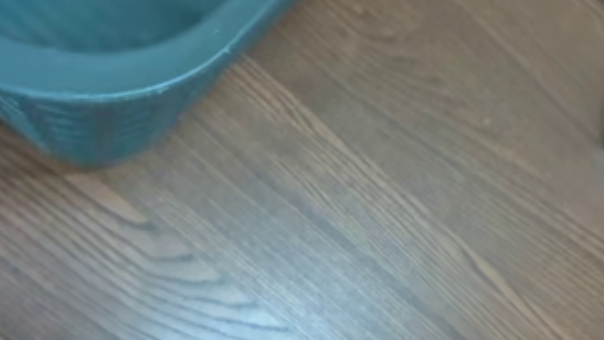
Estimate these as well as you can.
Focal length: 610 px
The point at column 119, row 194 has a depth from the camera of 49.2 cm.
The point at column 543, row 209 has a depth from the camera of 59.1 cm.
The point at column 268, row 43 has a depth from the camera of 55.8 cm.
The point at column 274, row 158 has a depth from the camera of 53.0 cm.
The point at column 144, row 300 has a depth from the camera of 47.5 cm.
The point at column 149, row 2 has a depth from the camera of 53.8 cm.
